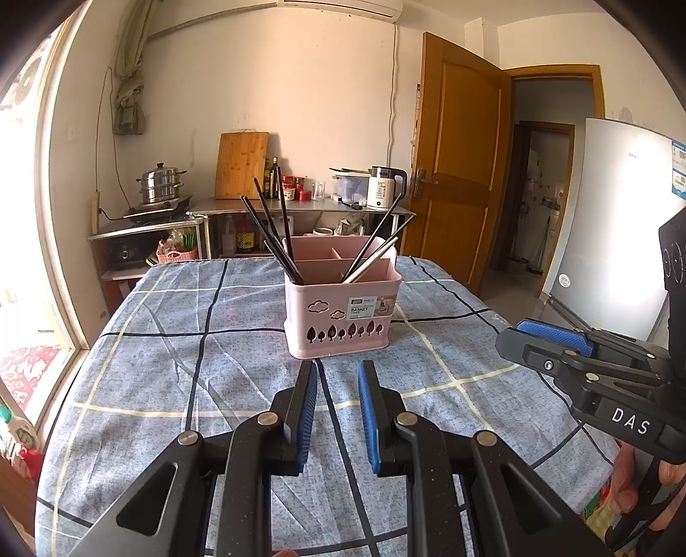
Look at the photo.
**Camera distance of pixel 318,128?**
57 inches.

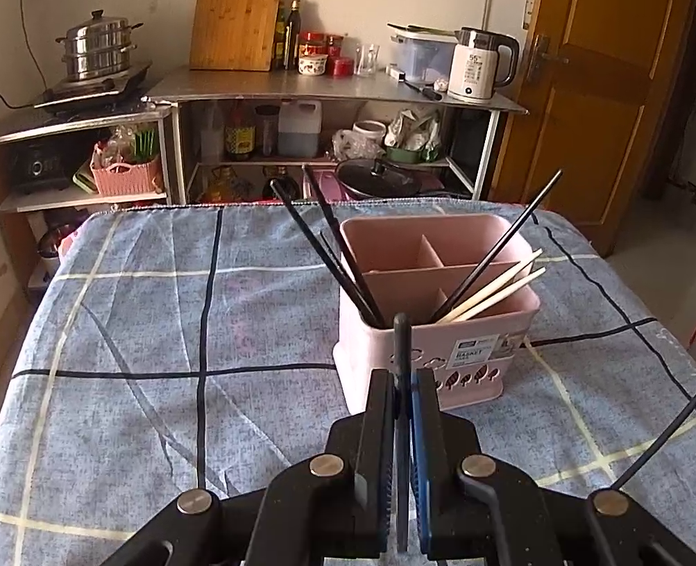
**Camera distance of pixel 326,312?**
18 inches.

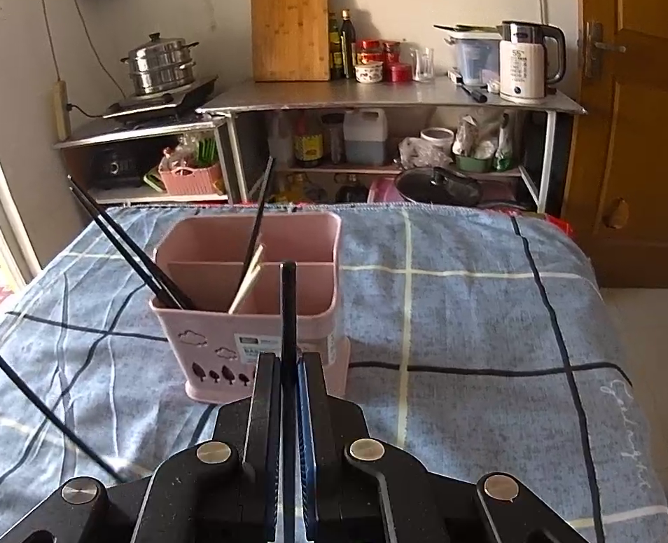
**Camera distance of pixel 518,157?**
60 inches.

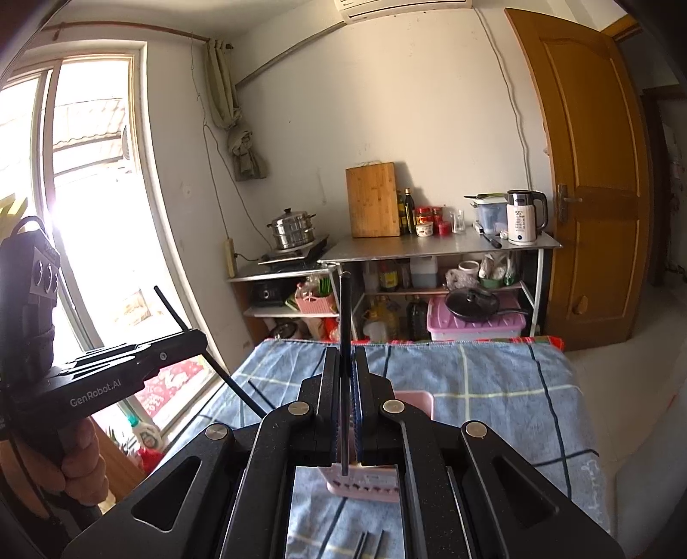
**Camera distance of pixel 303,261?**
56 inches.

